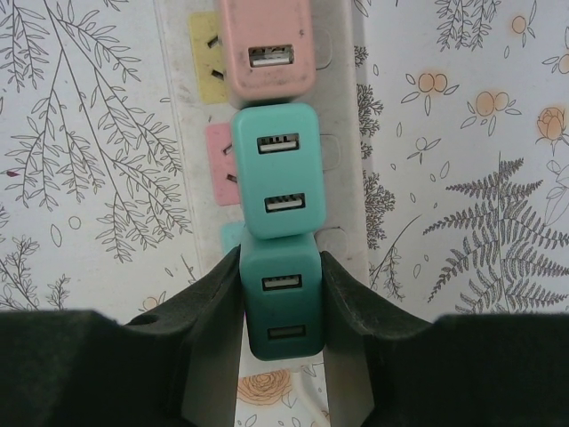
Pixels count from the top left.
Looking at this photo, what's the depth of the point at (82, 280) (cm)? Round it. 18
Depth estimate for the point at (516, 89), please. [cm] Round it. 19
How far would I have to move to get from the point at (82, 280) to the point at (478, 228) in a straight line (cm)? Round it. 22
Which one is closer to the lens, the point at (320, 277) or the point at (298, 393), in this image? point at (320, 277)
